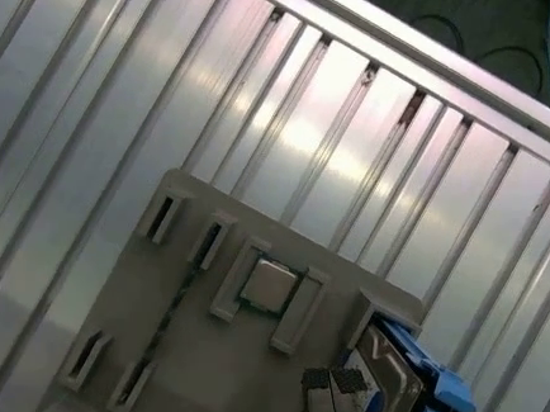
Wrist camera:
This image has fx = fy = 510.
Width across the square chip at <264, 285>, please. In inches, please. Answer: 1.2 inches.
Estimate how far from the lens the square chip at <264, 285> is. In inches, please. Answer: 13.6 inches.
